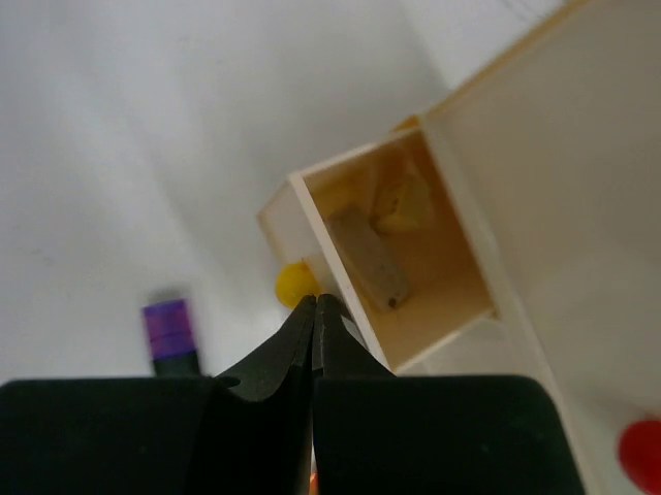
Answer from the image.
Is the gap between the camera and the spot at pixel (36, 199) smaller than 0.4 m? Reply YES or NO. -> YES
Guess how far the spot at pixel (99, 205) is from the lens. Answer in m. Leave out the unit. -> 0.247
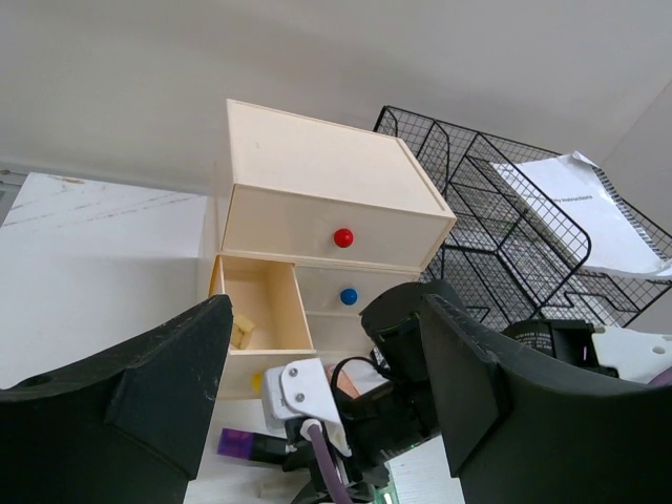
Is the gap between the camera and the spot at pixel (269, 81) smaller than 0.3 m? Reply YES or NO. -> NO
Guess how far the spot at pixel (369, 75) is from the lens. Answer in m. Leave out the unit. -> 0.663
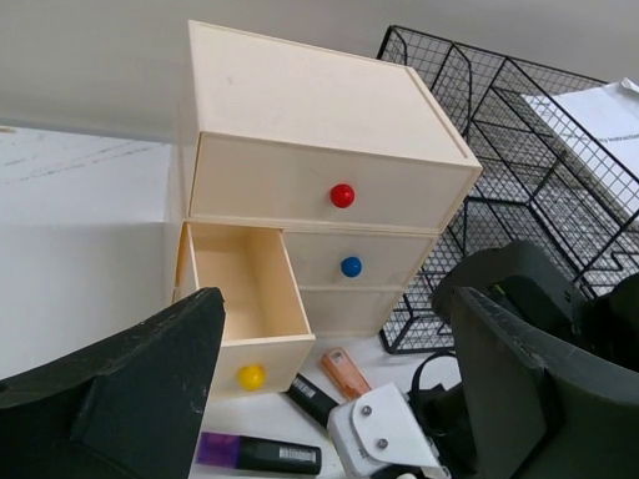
Is the gap between the camera and the spot at pixel (467, 292) smaller than 0.08 m? Reply YES or NO. -> NO
Guess how far the spot at pixel (563, 215) is from the lens. Answer in m. Leave out the unit. -> 0.871
